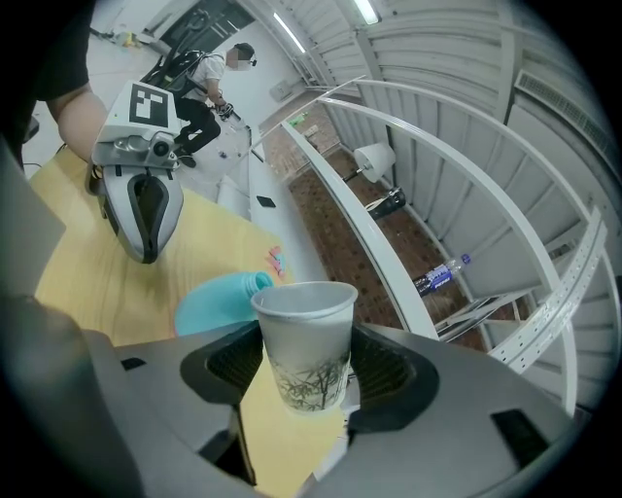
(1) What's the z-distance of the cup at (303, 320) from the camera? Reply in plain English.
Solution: The depth is 2.6 inches.
